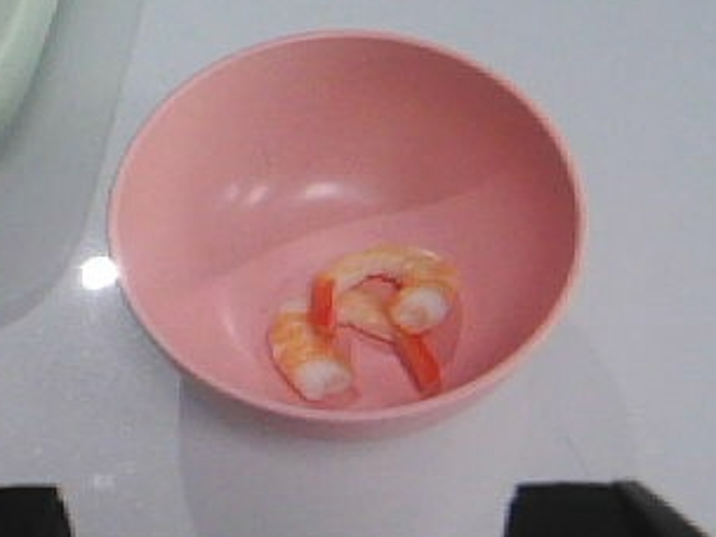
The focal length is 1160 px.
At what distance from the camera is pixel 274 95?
0.363 meters

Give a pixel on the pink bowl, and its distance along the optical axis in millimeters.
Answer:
[224,156], 360 millimeters

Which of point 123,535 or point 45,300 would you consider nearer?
point 123,535

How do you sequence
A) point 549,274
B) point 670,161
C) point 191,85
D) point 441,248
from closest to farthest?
point 549,274 < point 191,85 < point 441,248 < point 670,161

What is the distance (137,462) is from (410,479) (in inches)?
3.24

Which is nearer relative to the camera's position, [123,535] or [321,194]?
[123,535]

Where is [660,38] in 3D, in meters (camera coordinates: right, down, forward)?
(0.112, -0.086, 0.446)

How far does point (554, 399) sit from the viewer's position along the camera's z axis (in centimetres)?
36.3

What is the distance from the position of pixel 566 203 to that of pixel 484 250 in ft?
0.120

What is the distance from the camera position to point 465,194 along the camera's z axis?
1.212 feet

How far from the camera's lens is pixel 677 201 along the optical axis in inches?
15.93

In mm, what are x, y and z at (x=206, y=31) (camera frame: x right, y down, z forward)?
(-59, -91, 444)

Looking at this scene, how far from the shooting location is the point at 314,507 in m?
0.342

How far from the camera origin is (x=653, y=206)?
15.90 inches

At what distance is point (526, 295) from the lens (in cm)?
33.3

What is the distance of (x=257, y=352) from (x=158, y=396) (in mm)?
35

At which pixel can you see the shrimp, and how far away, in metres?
(363,319), 0.359 metres

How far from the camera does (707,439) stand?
357 mm

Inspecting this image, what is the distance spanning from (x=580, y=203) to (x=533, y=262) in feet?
0.075
